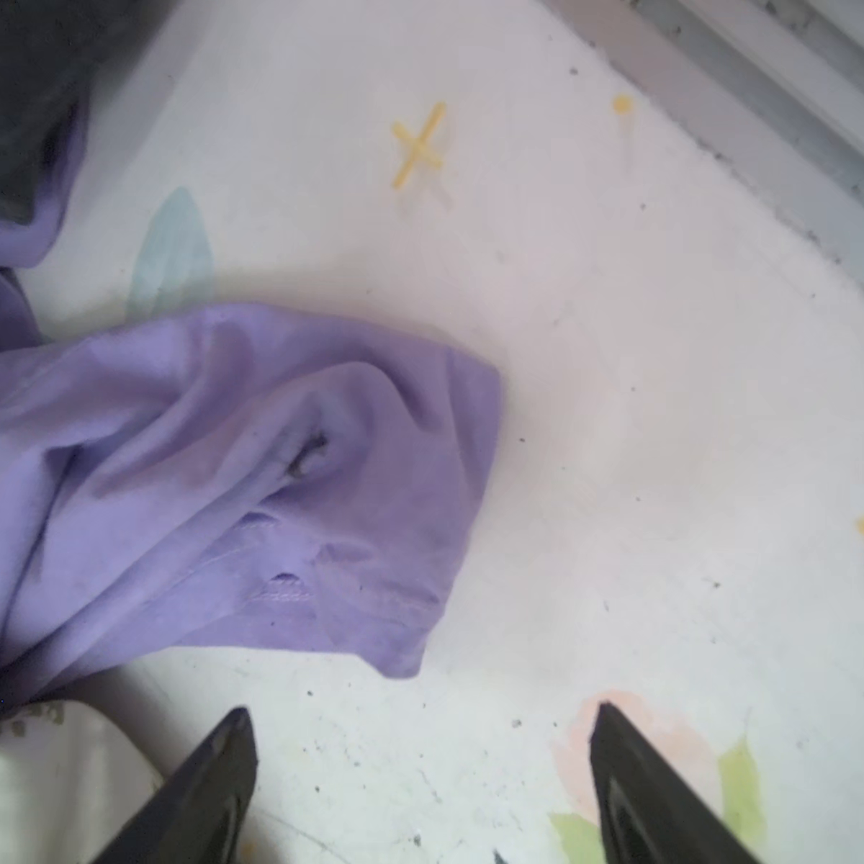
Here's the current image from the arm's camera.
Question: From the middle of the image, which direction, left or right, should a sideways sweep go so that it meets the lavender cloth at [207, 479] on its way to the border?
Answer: Left

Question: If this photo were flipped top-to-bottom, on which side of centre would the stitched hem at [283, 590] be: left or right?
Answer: Left

